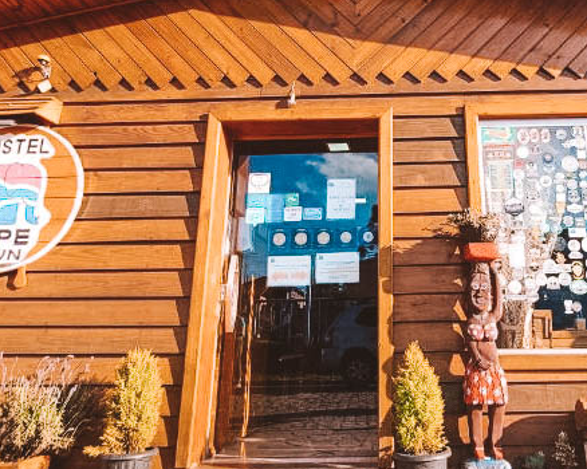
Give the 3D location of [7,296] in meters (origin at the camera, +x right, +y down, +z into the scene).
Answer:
(-2.38, 0.50, 5.05)

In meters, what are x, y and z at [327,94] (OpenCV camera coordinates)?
(0.31, -1.28, 4.90)

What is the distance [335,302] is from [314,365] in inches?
58.8

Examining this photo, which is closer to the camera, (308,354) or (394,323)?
(394,323)

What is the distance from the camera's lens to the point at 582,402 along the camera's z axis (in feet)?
12.9

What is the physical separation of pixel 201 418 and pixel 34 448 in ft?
3.86

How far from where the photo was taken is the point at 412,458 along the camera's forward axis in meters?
3.73

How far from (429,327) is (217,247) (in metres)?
1.91

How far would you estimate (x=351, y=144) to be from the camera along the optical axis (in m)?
5.62

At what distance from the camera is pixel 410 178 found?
4.65 m

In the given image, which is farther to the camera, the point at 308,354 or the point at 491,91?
the point at 308,354

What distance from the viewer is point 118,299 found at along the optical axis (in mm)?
4881

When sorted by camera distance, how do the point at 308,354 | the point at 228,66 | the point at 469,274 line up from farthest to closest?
the point at 308,354
the point at 228,66
the point at 469,274

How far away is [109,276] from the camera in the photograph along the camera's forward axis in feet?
16.2

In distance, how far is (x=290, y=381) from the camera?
7.59m

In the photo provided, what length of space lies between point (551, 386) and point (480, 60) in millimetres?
2827

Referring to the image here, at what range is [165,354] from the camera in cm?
472

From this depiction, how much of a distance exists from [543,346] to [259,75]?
11.2 ft

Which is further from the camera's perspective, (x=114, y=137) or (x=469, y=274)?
(x=114, y=137)

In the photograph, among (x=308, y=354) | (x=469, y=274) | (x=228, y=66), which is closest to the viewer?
(x=469, y=274)

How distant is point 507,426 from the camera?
13.8ft

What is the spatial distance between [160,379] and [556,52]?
439 cm

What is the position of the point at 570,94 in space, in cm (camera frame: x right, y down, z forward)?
(248, -125, 458)
